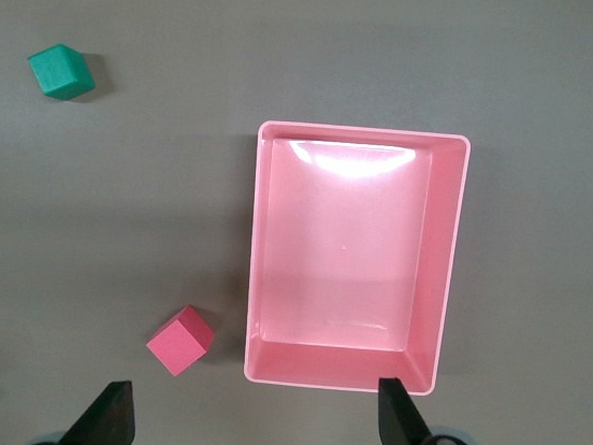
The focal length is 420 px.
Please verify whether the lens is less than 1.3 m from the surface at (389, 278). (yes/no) yes
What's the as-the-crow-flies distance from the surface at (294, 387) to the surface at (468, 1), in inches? 23 in
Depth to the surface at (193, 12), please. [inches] 22 in
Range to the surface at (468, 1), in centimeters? 54 cm
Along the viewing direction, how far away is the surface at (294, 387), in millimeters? 626 mm
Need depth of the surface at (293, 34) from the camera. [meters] 0.55 m
